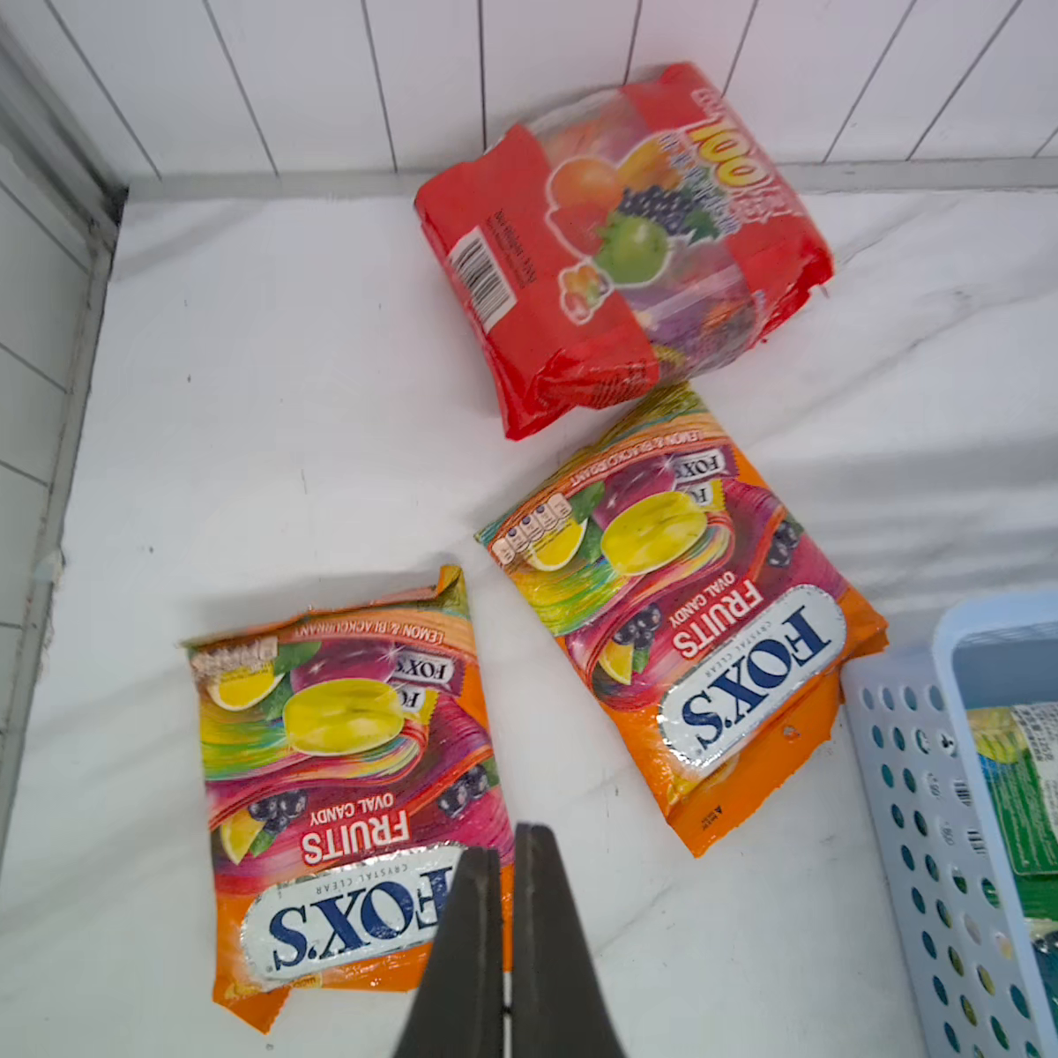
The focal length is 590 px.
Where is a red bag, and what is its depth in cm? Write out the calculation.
Location: (630, 248)
Endpoints: (466, 307), (782, 179)
Apparent size = sqrt((782 - 466)^2 + (307 - 179)^2) = 341 px
Real size ≈ 15.0 cm
Depth = focal length * real size / apparent size = 590 * 15.0 / 341 = 26.0 cm
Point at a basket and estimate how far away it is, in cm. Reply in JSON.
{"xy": [977, 972], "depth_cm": 20.5}
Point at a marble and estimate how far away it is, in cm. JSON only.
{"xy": [1012, 413], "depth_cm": 30.6}
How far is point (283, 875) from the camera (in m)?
0.237
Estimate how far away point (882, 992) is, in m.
0.248
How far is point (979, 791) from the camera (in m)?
0.192
